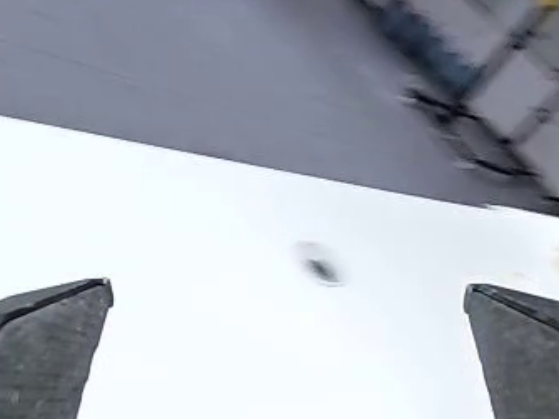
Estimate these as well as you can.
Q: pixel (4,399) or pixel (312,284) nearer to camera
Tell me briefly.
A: Pixel (4,399) is closest.
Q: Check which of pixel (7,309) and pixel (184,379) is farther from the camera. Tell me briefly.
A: Pixel (184,379) is further.
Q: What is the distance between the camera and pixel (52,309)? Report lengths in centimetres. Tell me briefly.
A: 8.1 centimeters.
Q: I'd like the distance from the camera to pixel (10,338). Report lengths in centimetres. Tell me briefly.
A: Roughly 6.9 centimeters.
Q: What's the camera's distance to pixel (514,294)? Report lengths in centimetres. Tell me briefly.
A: The depth is 8.4 centimeters.
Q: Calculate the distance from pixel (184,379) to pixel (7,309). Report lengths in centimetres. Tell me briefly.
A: Estimated: 26.7 centimeters.
